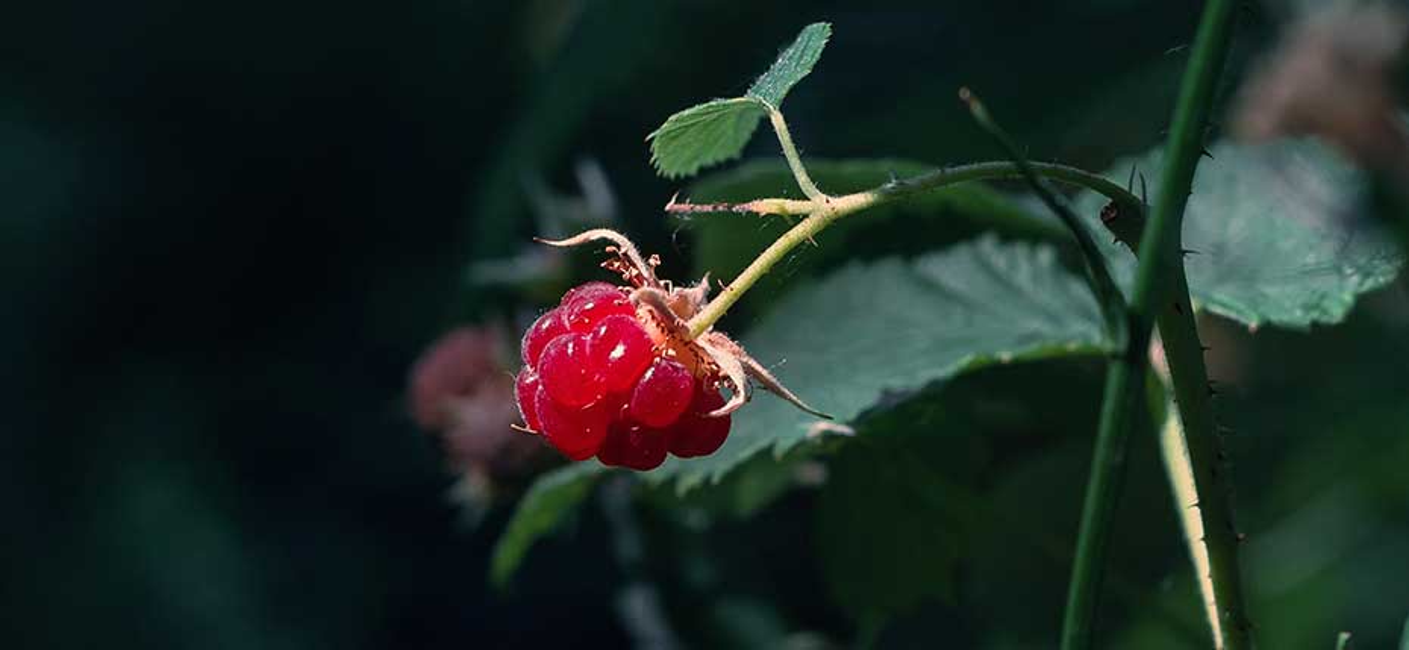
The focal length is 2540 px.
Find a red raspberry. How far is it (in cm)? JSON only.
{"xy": [615, 384], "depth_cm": 16.0}
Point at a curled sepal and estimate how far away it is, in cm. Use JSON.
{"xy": [759, 373], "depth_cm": 15.8}
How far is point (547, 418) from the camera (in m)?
0.16
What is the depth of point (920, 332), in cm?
22.8
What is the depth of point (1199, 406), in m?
0.15
